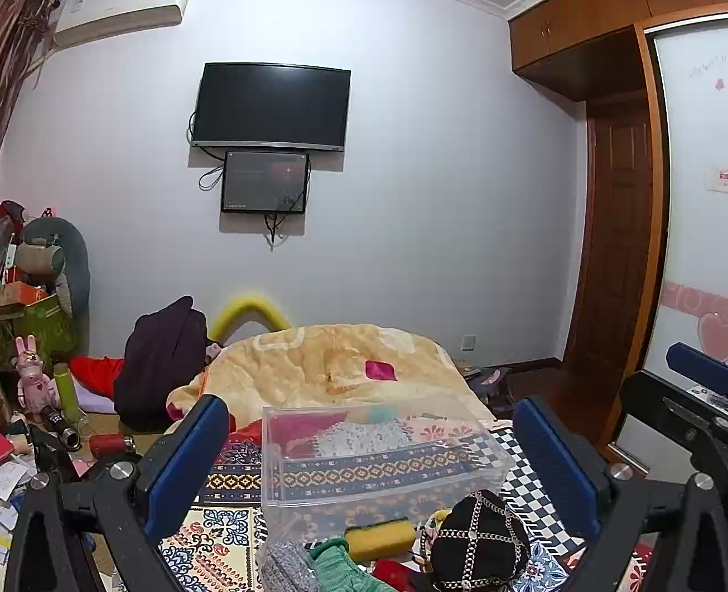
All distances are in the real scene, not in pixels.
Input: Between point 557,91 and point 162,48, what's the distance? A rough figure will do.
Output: I get 250 cm.
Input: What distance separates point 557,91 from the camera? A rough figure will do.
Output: Its depth is about 183 cm.
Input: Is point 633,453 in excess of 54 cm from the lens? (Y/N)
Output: Y
